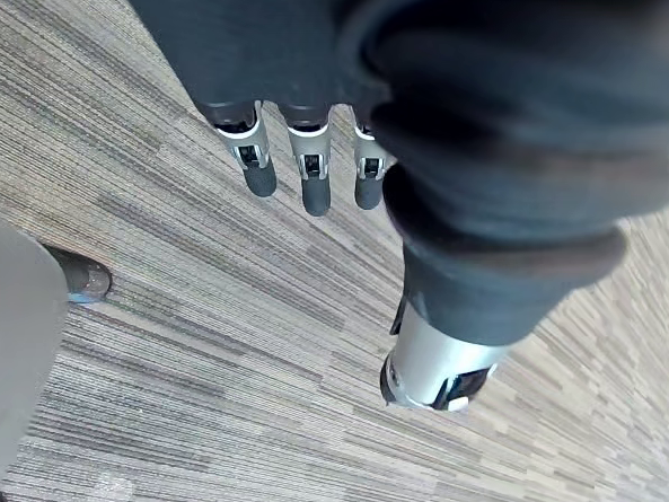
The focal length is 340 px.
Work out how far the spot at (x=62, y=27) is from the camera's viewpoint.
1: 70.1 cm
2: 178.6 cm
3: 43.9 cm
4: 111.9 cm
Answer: 3
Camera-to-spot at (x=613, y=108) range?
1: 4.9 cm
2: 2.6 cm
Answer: 1
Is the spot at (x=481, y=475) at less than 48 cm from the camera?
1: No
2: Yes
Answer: 1
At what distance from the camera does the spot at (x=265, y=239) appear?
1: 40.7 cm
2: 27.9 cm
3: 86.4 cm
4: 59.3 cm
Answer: 4
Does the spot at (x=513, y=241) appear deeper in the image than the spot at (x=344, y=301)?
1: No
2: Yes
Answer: 1
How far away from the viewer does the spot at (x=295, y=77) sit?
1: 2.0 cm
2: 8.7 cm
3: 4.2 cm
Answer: 2
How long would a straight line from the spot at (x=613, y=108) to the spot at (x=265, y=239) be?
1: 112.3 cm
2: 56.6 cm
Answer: 2
